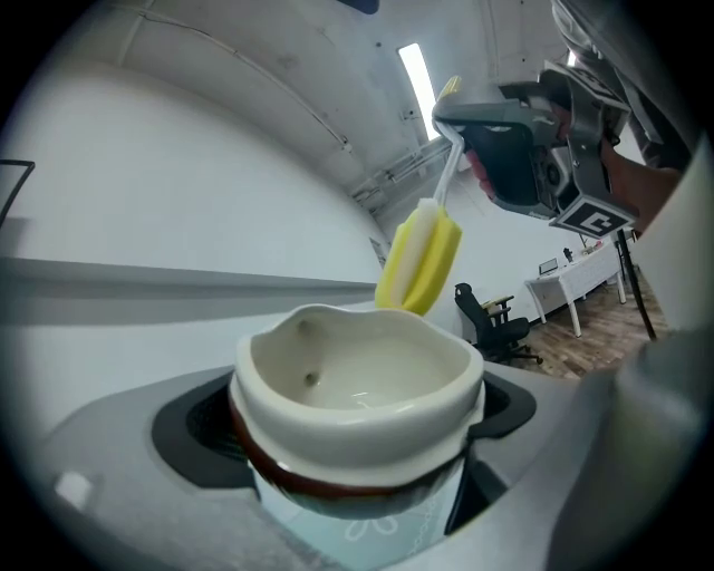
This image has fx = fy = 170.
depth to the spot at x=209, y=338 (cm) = 57
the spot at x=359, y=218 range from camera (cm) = 264
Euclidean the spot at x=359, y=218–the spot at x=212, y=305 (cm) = 242
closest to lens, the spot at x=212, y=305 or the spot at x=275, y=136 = spot at x=212, y=305
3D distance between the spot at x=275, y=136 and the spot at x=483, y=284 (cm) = 360
